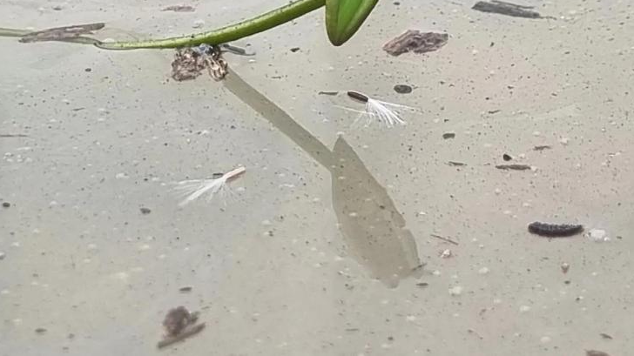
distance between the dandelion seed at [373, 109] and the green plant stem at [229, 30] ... 2.7 centimeters
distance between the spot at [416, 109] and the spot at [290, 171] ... 2.6 centimeters
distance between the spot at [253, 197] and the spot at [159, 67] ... 4.0 centimeters
